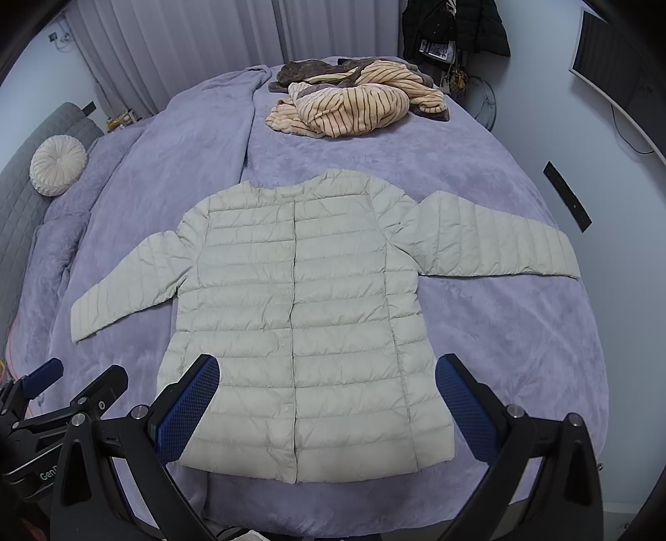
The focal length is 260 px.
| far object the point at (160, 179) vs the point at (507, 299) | point at (160, 179) |
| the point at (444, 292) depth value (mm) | 400 |
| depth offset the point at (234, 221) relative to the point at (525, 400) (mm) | 202 |
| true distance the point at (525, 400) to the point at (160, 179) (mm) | 994 |
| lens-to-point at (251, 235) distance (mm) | 465 |
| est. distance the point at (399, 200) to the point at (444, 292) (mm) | 199 |
